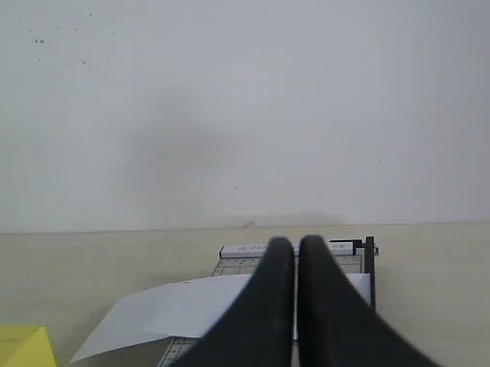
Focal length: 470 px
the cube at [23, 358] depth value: 417 mm
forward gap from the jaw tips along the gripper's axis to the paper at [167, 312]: 289 mm
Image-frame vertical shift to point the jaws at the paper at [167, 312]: down
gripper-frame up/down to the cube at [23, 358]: down by 251 mm
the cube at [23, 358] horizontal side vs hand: left
